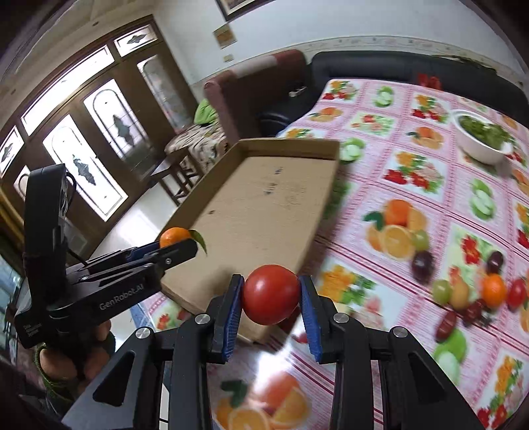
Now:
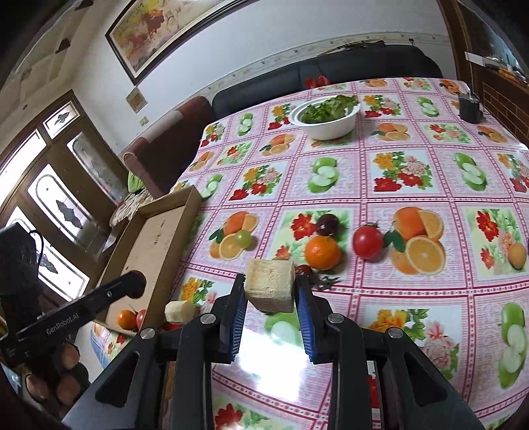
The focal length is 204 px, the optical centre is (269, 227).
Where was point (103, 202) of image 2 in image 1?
[164, 127]
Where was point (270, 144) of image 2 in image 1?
[417, 132]
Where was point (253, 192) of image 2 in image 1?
[414, 182]
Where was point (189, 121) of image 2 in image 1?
[281, 70]
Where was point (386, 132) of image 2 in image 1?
[519, 181]
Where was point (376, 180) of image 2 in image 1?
[518, 231]
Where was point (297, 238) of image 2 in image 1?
[466, 262]
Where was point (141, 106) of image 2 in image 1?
[229, 43]
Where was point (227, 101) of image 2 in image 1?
[329, 63]
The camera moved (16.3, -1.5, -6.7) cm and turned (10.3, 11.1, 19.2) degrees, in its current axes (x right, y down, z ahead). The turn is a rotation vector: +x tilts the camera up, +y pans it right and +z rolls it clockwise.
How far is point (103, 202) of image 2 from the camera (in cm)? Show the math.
Same point in image 1: (164, 127)
Lens distortion: too large to triangulate
Depth ≈ 235.5 cm
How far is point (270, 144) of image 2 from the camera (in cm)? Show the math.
Same point in image 1: (417, 132)
Lens distortion: too large to triangulate
Depth ≈ 44.7 cm
